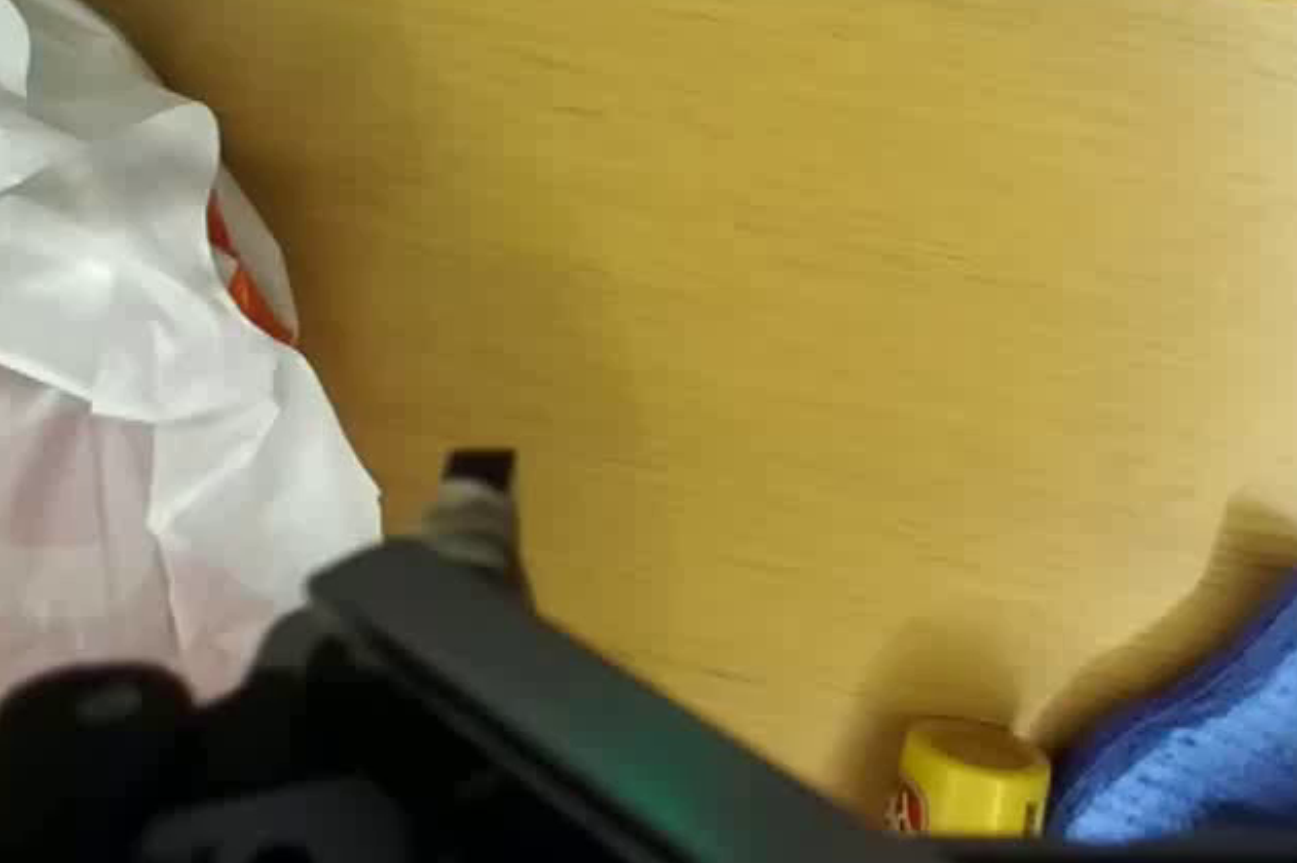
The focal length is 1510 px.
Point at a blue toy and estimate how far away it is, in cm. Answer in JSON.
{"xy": [1230, 740], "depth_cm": 38.9}
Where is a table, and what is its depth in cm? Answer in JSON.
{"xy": [757, 204], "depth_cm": 39.5}
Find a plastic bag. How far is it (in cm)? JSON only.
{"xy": [1, 455], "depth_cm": 41.5}
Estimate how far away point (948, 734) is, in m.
0.41
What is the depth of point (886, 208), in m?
0.39
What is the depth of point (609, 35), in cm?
38.8
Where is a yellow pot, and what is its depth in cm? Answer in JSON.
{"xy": [971, 785], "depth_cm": 38.4}
